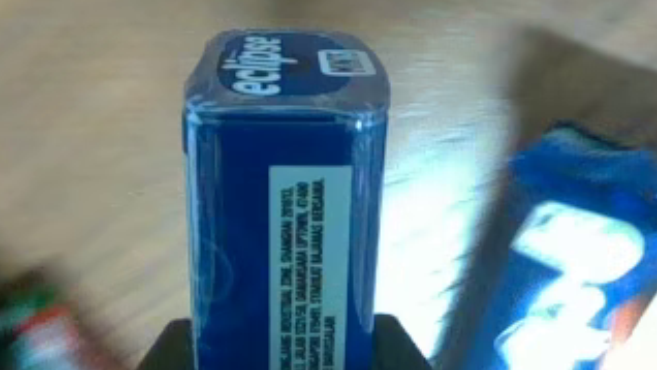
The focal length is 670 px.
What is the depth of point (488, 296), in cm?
14.7
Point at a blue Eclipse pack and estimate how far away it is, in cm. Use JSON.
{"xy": [288, 85], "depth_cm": 7.0}
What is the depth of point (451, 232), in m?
0.14
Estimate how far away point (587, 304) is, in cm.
12.3
